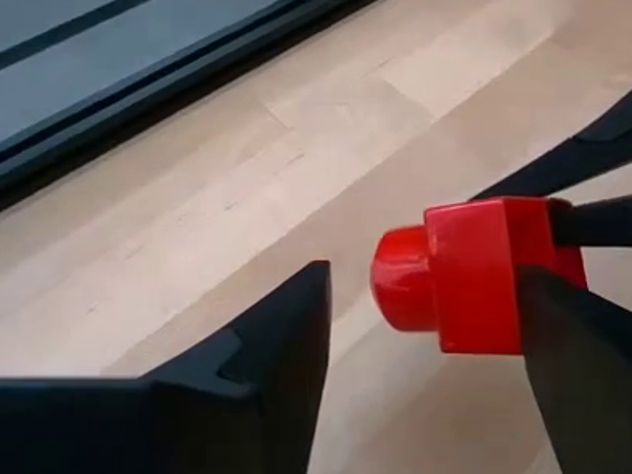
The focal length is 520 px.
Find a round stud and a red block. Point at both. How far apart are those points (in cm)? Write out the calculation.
Round stud: pixel (398, 277), depth: about 12.2 cm
Red block: pixel (494, 270), depth: about 11.1 cm
Offset in the image plane: about 2.0 cm
Depth offset = 12.2 - 11.1 = 1.1 cm
Straight-line distance = sqrt(offset in the image plane^2 + depth offset^2) = sqrt(2.0^2 + 1.1^2) = 2.3 cm
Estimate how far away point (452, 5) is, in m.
0.355
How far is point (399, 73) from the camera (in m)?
0.315
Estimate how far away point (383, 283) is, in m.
0.124
